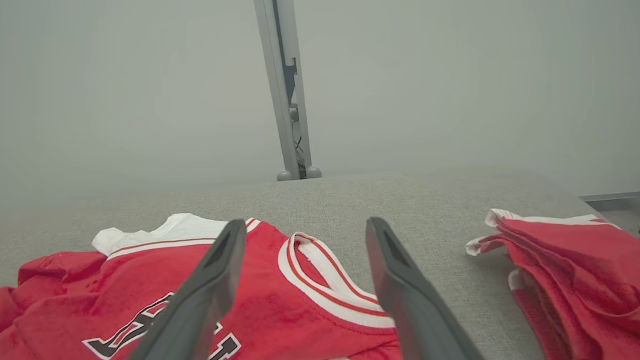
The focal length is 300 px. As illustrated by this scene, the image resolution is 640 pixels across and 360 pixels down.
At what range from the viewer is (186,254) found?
0.814 ft

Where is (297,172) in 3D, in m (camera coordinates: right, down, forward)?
(-0.062, -0.020, 0.782)

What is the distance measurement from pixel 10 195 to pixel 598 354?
117.8 cm

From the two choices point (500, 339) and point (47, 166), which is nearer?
point (500, 339)

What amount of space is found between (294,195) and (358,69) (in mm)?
377

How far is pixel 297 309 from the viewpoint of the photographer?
20.1 centimetres

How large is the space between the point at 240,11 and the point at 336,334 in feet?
2.034

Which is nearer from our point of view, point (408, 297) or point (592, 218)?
point (408, 297)

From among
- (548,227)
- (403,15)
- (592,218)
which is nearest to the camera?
(548,227)

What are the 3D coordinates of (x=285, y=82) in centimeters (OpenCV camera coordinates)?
(-7.8, -21.7, 67.7)

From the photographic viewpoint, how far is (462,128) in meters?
0.738

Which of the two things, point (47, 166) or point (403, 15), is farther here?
point (47, 166)

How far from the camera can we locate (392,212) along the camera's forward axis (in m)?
0.358

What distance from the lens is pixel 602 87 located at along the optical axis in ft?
2.294

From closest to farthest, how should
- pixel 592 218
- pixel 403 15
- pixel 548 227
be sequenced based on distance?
pixel 548 227 → pixel 592 218 → pixel 403 15

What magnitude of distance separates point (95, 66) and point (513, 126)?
0.959 metres

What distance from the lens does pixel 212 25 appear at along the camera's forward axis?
60.7cm

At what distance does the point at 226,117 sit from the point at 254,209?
0.384 m

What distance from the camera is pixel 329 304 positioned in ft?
0.674

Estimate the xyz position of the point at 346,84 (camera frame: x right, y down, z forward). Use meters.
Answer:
(0.057, -0.210, 0.681)

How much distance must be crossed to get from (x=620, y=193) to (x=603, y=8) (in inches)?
20.35

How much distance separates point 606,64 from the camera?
67.3 centimetres

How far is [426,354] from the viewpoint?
2.40 inches
